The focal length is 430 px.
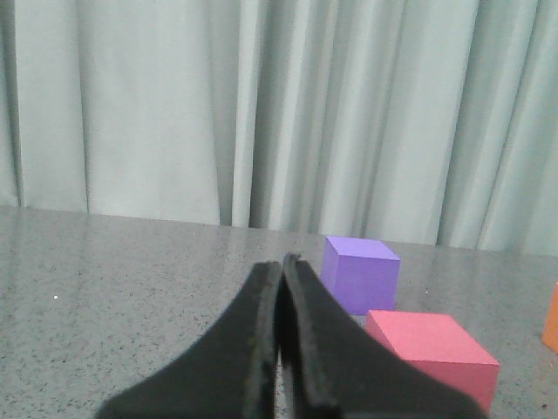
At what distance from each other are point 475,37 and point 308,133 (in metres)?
0.293

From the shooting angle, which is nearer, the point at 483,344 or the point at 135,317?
the point at 135,317

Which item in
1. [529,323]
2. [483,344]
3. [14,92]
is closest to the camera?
[483,344]

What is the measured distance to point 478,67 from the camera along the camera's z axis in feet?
2.193

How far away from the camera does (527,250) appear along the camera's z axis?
0.728m

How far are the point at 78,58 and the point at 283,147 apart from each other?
1.038ft

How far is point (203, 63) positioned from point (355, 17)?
0.234m

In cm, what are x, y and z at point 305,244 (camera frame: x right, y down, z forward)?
(3.7, 7.9, 61.6)

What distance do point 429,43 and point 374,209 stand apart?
0.887 feet

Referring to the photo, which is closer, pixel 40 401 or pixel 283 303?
pixel 283 303

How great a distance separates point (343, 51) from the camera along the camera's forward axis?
2.141 feet

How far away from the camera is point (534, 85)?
2.163 ft

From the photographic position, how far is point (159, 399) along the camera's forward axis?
57 mm

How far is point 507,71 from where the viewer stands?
2.141ft

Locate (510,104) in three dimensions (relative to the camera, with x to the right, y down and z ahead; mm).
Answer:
(358, -133, 669)

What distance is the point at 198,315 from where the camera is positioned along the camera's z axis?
0.378 m

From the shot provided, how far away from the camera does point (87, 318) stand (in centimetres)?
35.3

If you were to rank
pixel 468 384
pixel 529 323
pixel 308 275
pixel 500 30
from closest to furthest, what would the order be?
pixel 308 275, pixel 468 384, pixel 529 323, pixel 500 30

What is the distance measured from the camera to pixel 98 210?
651 millimetres

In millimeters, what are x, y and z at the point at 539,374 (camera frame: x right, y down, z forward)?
(210, 149, 349)

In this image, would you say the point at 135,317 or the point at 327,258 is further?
the point at 327,258

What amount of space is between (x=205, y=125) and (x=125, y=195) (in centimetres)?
16.1

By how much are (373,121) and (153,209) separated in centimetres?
37.0
